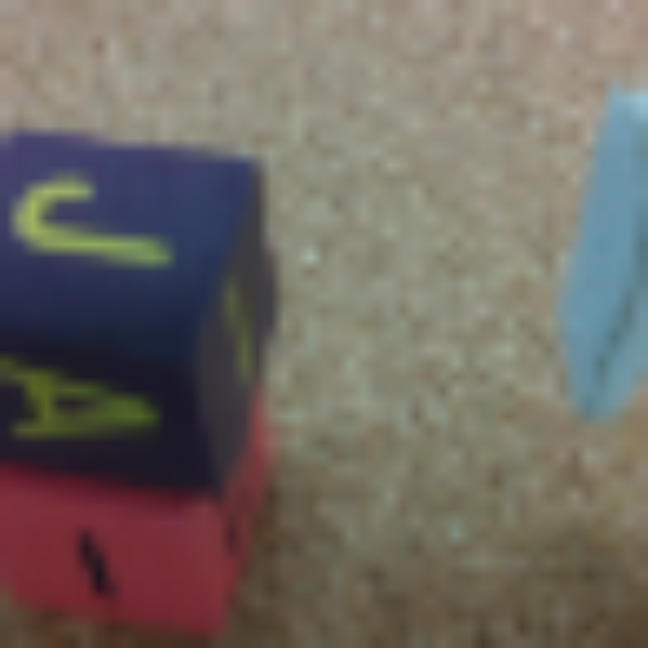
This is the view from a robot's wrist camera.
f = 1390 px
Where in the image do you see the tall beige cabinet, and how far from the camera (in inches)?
tall beige cabinet not visible
Give the pixel coordinates of the purple block.
(99,297)
